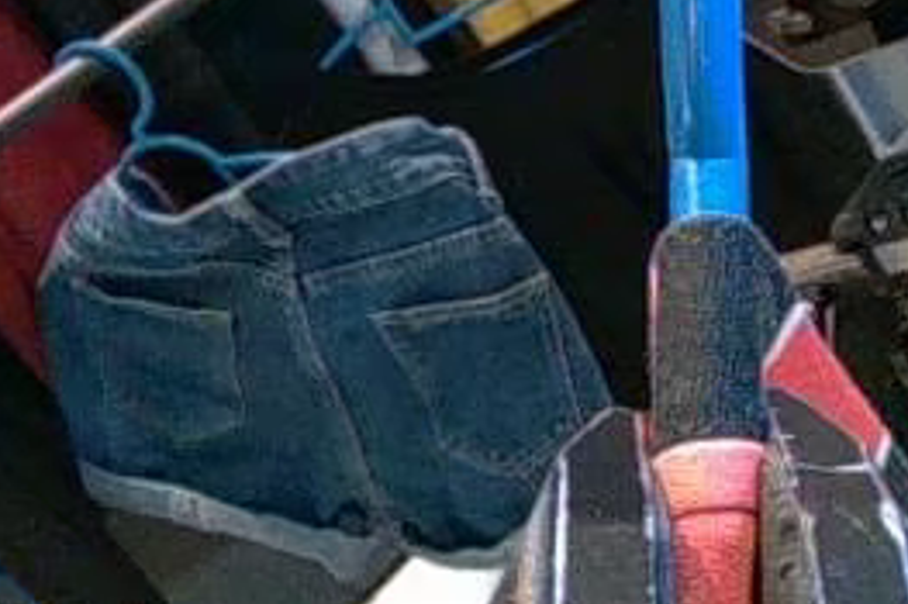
Estimate the camera's range to the denim shorts.
=> 33.9 inches
Any idea how wide the denim shorts is?
=> 12.8 inches
